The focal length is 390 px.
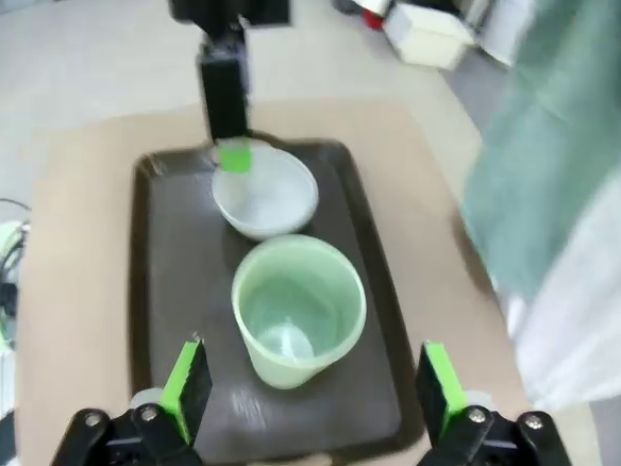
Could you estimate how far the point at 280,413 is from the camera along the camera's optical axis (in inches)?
13.78

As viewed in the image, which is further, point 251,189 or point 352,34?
point 352,34

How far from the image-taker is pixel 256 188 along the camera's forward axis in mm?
484

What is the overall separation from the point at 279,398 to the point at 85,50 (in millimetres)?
2486

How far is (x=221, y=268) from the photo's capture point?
426 millimetres

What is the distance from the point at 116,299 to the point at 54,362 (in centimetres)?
10.5

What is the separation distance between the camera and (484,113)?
2.08 metres

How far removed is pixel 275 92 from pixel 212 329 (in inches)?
67.61

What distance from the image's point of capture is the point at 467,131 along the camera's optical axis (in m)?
1.95

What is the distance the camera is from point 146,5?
2265 mm

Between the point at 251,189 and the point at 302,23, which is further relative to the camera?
the point at 302,23

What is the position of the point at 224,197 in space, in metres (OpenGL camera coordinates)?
(-0.099, 0.042, -0.439)

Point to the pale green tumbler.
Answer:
(296, 310)

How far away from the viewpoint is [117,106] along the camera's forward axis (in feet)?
5.62

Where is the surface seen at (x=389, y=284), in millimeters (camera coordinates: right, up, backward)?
(88, -57, -420)

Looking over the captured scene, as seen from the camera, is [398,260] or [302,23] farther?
[302,23]

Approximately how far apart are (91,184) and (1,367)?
33.4 cm

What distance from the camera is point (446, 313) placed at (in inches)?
17.21
